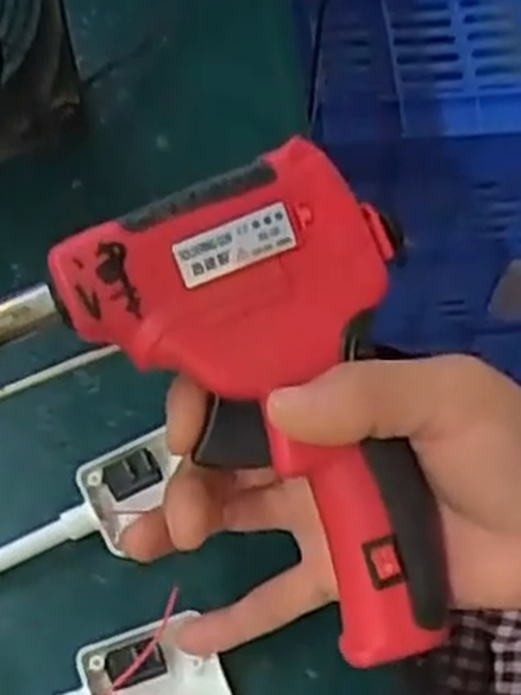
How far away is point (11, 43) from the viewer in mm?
462

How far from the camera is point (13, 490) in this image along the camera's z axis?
1.242ft

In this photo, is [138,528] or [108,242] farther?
[138,528]

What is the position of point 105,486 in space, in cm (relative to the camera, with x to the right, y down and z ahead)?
(-5.9, 5.2, 36.6)

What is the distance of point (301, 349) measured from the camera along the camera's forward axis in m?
0.280

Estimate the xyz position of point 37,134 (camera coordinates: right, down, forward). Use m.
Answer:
(-0.099, -0.091, 0.449)

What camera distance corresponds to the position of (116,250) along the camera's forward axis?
27.1 cm

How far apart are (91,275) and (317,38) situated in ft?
2.085

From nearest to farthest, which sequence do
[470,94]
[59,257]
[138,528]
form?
[59,257], [138,528], [470,94]

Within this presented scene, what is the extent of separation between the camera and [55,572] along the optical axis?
1.172 feet

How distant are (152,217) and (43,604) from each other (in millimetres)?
161

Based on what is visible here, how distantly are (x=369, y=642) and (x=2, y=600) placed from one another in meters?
0.145

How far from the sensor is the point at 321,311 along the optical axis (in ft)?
0.915

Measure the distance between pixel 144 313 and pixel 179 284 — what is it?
0.041ft

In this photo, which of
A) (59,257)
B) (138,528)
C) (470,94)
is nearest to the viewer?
(59,257)

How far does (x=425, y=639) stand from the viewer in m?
0.286

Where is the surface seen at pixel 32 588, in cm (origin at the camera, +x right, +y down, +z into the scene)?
(-8.5, 8.9, 35.5)

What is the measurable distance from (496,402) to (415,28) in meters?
0.644

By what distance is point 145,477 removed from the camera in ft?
1.187

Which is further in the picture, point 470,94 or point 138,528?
point 470,94

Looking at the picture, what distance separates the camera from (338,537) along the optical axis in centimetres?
28.7

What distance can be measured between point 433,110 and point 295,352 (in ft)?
1.895
